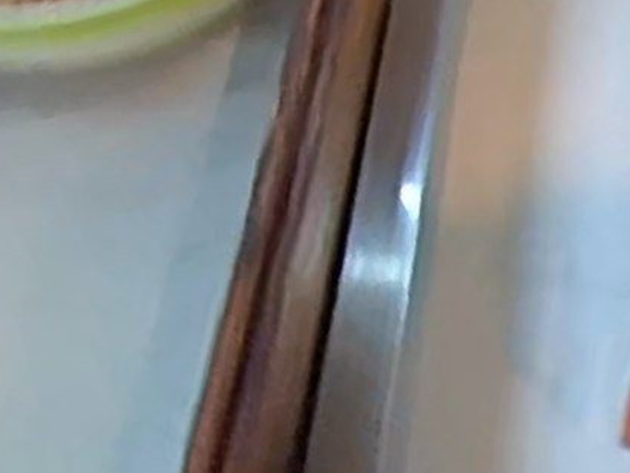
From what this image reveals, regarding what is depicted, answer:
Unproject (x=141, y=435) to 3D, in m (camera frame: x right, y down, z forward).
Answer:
(-0.064, 0.073, 0.460)

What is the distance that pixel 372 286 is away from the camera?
607 mm

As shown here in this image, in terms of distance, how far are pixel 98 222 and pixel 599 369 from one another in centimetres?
25.9

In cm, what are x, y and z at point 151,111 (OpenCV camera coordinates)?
(-7.1, -5.4, 52.5)

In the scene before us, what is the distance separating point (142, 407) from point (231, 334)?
0.082 metres

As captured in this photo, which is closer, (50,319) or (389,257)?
(50,319)

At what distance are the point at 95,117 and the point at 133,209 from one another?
0.157 ft

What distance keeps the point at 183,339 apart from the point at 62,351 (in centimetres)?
5.0

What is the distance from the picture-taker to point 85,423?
1.538 feet

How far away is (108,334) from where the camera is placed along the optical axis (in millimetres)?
482

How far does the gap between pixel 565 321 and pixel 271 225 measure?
248 millimetres

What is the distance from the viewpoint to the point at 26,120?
1.695 ft

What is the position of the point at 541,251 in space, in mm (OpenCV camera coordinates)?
(119, 8, 634)

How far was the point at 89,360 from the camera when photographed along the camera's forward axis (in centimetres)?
48.0

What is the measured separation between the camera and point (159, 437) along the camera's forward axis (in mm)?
455

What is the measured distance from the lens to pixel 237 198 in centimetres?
48.4

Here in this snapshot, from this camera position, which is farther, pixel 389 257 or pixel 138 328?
pixel 389 257

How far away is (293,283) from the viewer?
0.432 m

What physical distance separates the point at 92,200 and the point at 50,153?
0.096ft

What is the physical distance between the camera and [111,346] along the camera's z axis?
0.480 meters

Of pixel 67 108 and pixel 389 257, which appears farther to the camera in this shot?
pixel 389 257
